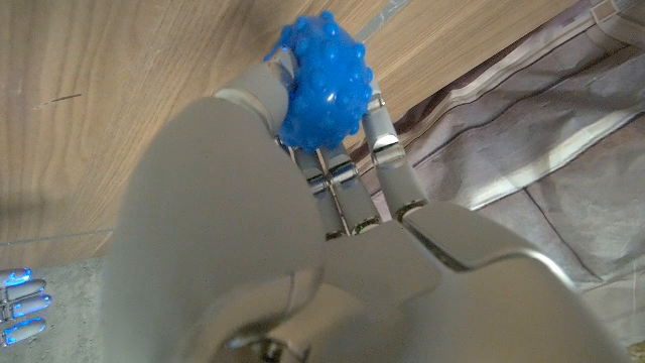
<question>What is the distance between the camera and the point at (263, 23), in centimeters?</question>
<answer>About 19.0 cm</answer>
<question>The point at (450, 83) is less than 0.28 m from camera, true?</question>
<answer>No</answer>
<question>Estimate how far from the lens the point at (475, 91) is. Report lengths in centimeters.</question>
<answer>About 42.9 cm</answer>
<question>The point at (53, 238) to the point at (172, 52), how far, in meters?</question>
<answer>About 0.464 m</answer>
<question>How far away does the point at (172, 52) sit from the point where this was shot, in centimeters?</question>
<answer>About 18.4 cm</answer>
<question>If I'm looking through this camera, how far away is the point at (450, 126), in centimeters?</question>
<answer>About 41.8 cm</answer>
